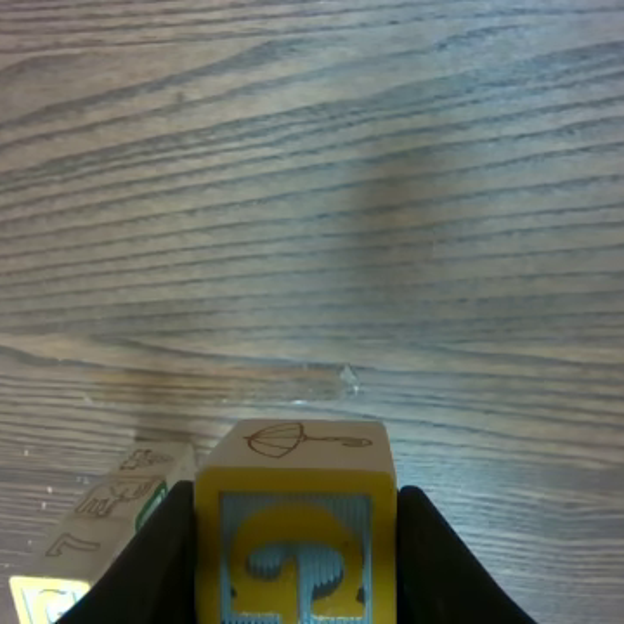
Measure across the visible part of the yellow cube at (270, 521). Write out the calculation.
True size: about 2.9 cm
Edges: (198, 521), (394, 521)
Size in the image = 394 - 198 = 196 px
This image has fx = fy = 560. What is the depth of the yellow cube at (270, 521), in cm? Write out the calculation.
Distance from the camera = focal length * true size / size in the image = 560 * 2.9 / 196 = 8.3 cm
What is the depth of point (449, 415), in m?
0.241
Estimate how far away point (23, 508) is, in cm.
29.3
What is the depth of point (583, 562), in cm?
25.1
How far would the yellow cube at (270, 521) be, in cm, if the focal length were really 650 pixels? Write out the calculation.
Distance from the camera = focal length * true size / size in the image = 650 * 2.9 / 196 = 9.6 cm
